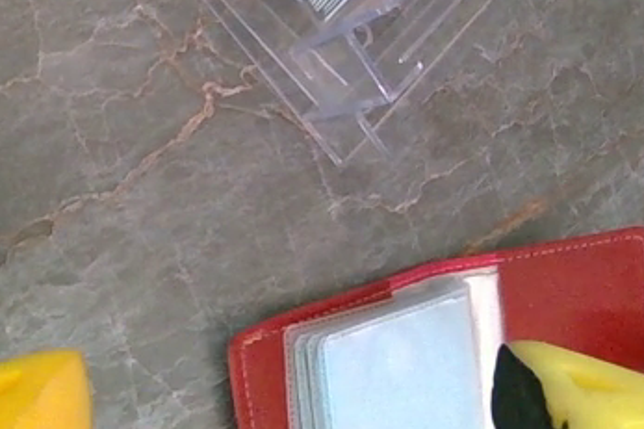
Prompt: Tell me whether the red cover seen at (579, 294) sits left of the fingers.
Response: no

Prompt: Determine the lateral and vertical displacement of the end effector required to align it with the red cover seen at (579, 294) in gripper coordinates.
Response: 10.1 cm to the right / 9.6 cm down

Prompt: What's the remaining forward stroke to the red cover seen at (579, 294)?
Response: approx. 13.3 cm

